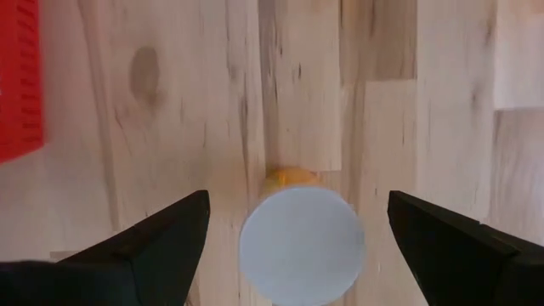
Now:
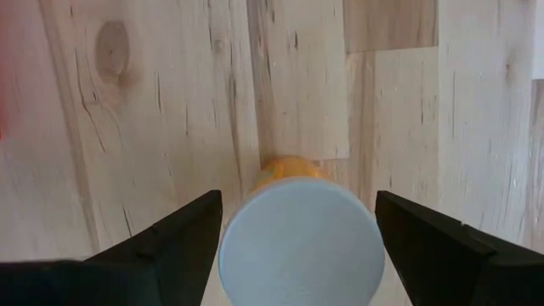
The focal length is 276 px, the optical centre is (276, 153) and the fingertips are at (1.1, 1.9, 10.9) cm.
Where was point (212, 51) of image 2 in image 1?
[228, 76]
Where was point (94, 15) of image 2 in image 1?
[130, 43]
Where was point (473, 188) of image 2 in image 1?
[445, 196]
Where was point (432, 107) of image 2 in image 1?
[411, 130]
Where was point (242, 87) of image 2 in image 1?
[253, 108]
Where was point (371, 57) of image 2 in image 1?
[361, 86]
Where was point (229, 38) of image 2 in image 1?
[244, 68]
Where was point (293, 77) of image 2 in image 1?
[296, 102]
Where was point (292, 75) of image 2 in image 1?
[296, 100]
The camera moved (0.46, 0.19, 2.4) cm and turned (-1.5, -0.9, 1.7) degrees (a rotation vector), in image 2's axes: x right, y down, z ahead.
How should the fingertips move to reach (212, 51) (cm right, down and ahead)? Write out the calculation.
Match in image 1: (228, 76)
Lens distortion: small
Corrected for the turn = (228, 76) rotated by (1.5, 0.9, -1.7) degrees = (230, 70)
Parallax in y = 70 - 51 = 19 px
Pixels from centre = 70 - 153 = -83 px
Depth = (focal length * move down - pixels from centre * move ahead) / parallax = (276 * 0.19 - (-83) * 2.4) / 19 = (52.44 - (-199.2)) / 19 = 251.64 / 19 = 13.2 cm
Right of the camera = (x - centre x) * depth / focal length = (212 - 276) * 13.2 / 276 = -3.1 cm
Down from the camera = (y - centre y) * depth / focal length = (51 - 153) * 13.2 / 276 = -4.9 cm
Offset = (right, down, depth) - fingertips = (-3.1, -4.9, 13.2) - (1.1, 1.9, 10.9) = (-4.2, -6.8, 2.3) cm
Between the fingers? no
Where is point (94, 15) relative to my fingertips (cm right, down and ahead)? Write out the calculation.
Match in image 1: (130, 43)
Lens distortion: small
Corrected for the turn = (130, 43) rotated by (1.5, 0.9, -1.7) degrees = (131, 40)
Parallax in x = 131 - 94 = 37 px
Pixels from centre = 131 - 276 = -145 px
Depth = (focal length * move right - pixels from centre * move ahead) / parallax = (276 * 0.46 - (-145) * 2.4) / 37 = (126.96 - (-348)) / 37 = 474.96 / 37 = 12.8 cm
Right of the camera: about -8.6 cm
Down from the camera: about -6.5 cm
Offset = (right, down, depth) - fingertips = (-8.6, -6.5, 12.8) - (1.1, 1.9, 10.9) = (-9.7, -8.4, 1.9) cm
Between the fingers? no
